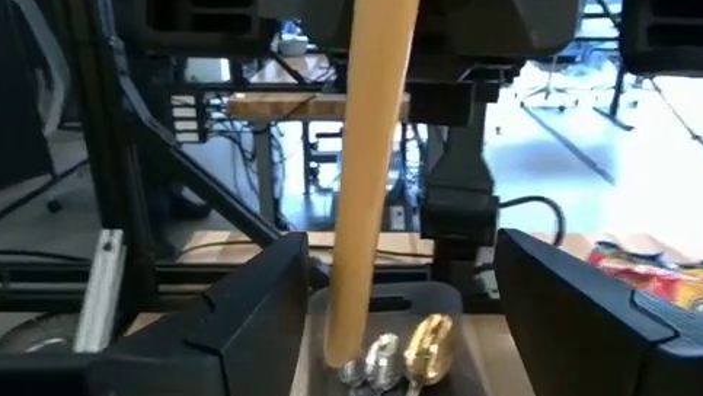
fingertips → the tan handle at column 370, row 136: 41 mm
